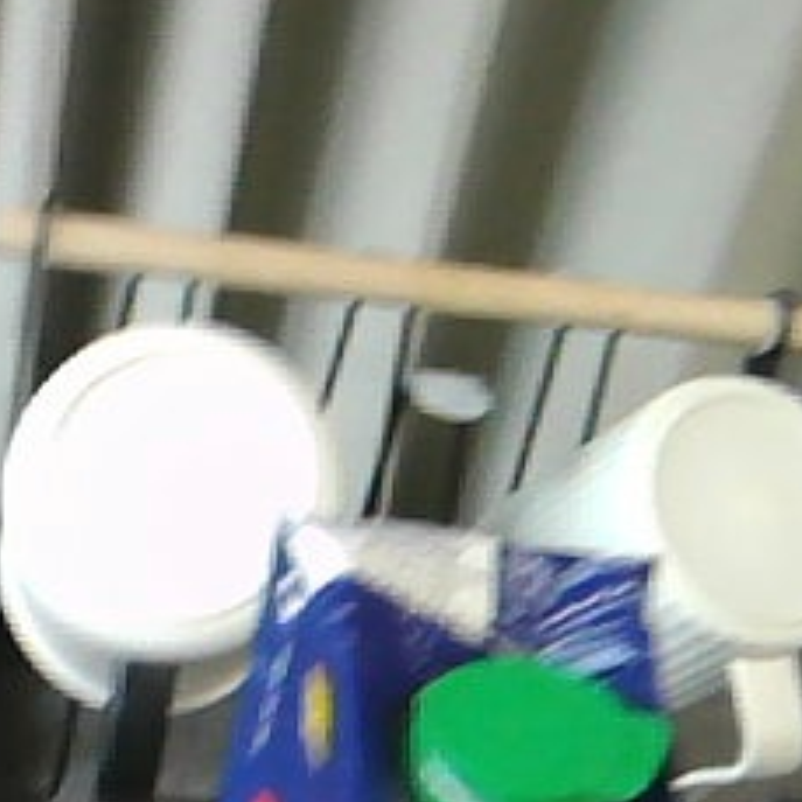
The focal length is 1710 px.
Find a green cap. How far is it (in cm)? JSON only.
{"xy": [527, 747], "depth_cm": 24.4}
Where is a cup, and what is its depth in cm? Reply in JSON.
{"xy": [159, 460], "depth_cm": 43.4}
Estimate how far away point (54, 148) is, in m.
0.654
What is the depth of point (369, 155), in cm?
67.0
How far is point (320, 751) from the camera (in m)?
0.263
